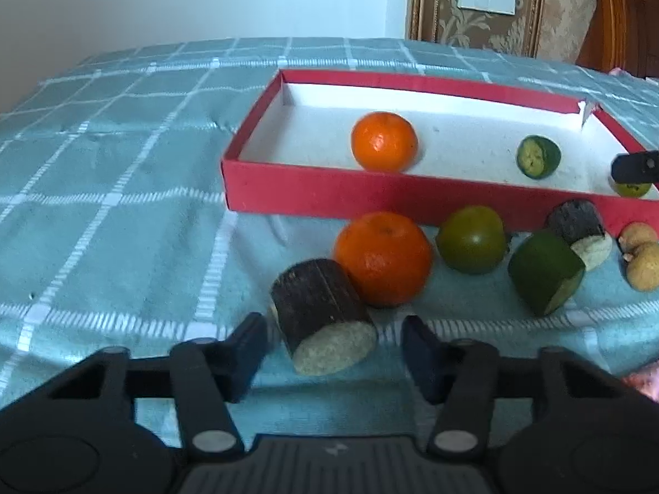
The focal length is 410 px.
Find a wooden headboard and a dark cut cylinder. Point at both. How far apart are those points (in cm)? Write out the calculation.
Wooden headboard: at (646, 29), depth ~ 93.2 cm
Dark cut cylinder: at (326, 328), depth ~ 13.5 cm
Gap in the image plane ~ 120.0 cm
Depth gap = 93.2 - 13.5 = 79.7 cm
Total distance = sqrt(gap in the image plane**2 + depth gap**2) = sqrt(120.0**2 + 79.7**2) = 144.1 cm
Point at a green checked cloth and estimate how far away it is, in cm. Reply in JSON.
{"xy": [77, 229], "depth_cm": 21.6}
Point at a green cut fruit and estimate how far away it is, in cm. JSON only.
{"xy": [544, 268], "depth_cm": 16.8}
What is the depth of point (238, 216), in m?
0.230
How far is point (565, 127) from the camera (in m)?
0.361
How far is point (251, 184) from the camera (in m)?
0.218
